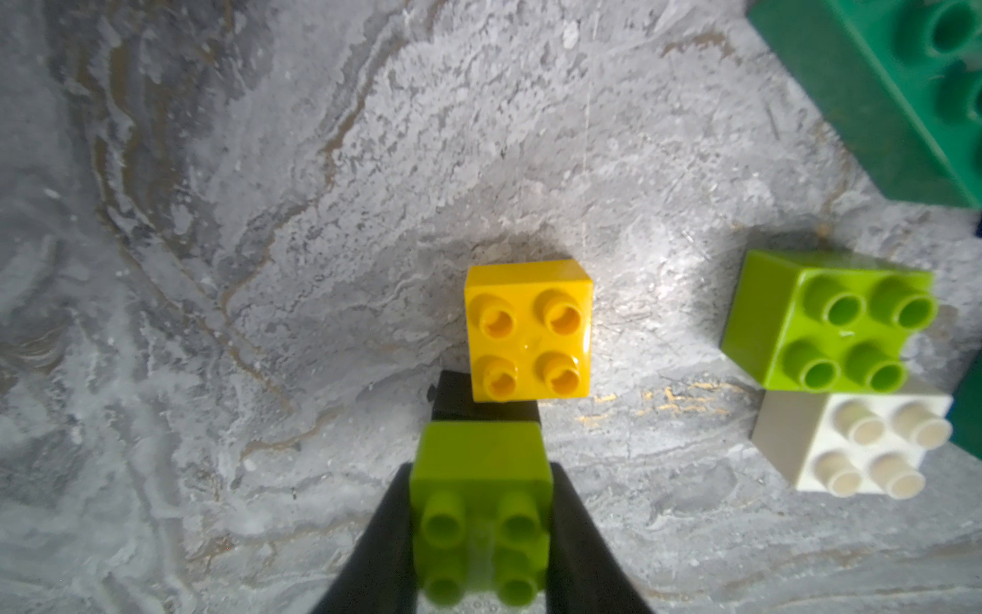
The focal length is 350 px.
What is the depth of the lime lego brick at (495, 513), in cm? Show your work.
True size ≈ 3.0 cm
Edge pixels: (413, 513), (551, 514)
Apparent size = √((551 − 413)² + (514 − 513)²) = 138 px
Depth = focal length × true size / apparent size = 350 × 3.0 / 138 = 7.6 cm
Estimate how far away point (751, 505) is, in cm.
13.0
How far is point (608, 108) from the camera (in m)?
0.089
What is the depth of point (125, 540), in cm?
14.3
